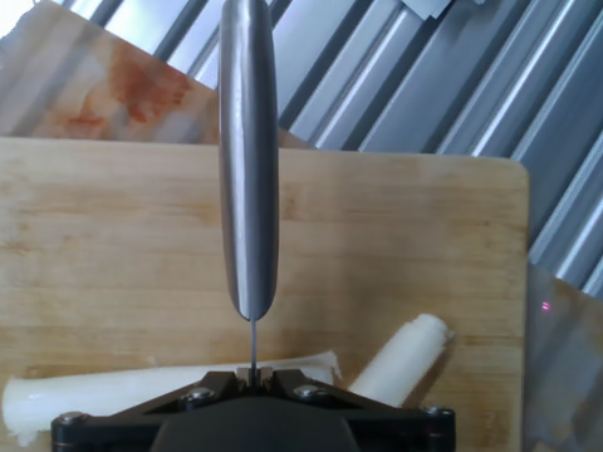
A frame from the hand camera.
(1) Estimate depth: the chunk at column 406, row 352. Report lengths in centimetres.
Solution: 29.4 centimetres.
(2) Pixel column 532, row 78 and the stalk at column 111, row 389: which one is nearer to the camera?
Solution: The stalk at column 111, row 389.
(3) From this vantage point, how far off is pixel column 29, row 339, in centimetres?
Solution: 28.5 centimetres.
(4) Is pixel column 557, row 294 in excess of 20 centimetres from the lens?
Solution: Yes.
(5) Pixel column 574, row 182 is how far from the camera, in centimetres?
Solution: 34.5 centimetres.
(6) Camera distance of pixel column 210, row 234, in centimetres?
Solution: 29.9 centimetres.
